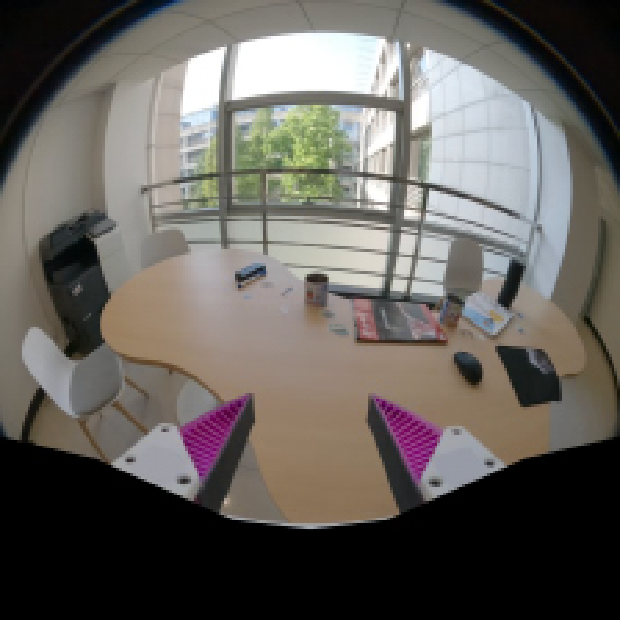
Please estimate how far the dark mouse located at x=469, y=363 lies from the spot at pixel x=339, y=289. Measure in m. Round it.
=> It comes to 1.7 m.
